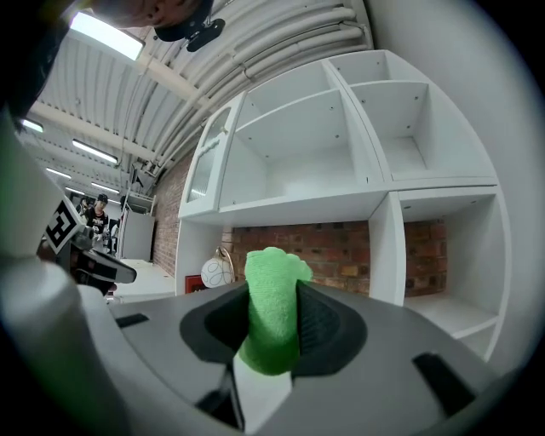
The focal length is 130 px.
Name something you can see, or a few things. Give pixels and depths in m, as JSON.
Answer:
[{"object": "green cloth", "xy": [272, 319], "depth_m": 0.080}]

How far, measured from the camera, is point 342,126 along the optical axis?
0.37 m

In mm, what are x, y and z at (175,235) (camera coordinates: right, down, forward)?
(-1149, 209, 1305)

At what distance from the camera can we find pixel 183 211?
0.48 metres

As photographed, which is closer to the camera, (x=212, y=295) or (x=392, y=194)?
(x=212, y=295)

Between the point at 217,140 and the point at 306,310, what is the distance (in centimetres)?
59.9

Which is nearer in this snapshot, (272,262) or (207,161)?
(272,262)

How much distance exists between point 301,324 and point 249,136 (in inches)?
22.34

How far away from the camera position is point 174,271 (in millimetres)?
1198

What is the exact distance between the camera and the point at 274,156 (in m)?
0.57

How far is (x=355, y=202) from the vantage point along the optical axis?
23.4 cm

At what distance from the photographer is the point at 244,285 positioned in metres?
0.09

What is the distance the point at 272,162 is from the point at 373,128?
0.49 meters

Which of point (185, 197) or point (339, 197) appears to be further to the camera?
point (185, 197)

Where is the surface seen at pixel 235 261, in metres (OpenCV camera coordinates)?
(-0.218, 0.256, 0.709)

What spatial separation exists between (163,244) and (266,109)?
7.008 feet

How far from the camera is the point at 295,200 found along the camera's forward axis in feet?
0.83

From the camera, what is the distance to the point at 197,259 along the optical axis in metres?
0.56
